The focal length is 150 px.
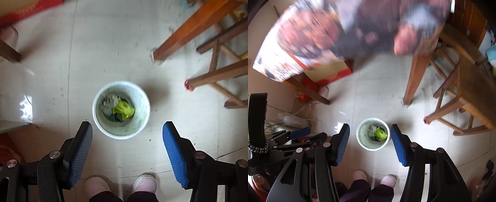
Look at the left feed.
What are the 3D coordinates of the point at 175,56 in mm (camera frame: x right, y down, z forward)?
(246, -209, 684)

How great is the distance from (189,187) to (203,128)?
0.739m

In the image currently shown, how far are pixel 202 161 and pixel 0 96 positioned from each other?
29.35 inches

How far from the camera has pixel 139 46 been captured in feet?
2.139

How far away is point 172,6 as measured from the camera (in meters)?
0.700

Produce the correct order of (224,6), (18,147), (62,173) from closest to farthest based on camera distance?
(62,173) → (224,6) → (18,147)

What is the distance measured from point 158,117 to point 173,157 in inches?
22.78

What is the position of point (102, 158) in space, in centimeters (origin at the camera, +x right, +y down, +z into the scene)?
(-9.1, 23.6, 60.1)

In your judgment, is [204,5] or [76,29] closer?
[204,5]

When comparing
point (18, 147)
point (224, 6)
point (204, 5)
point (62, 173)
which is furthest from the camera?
point (18, 147)

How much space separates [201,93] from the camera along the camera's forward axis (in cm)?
70.5

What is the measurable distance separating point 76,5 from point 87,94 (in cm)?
42.9

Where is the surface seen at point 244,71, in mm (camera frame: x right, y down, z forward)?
(367, -80, 356)

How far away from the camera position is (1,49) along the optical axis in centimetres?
41.1

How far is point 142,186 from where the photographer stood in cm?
56.8

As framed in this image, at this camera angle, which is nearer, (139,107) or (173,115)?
(139,107)

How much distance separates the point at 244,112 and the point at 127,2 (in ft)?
3.168

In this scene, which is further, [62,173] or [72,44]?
[72,44]

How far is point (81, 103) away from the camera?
59.6cm

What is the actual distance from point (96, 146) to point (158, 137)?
0.267 m

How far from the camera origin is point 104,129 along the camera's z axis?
44.3cm

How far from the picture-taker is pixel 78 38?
0.602m

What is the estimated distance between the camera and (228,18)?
0.781 metres
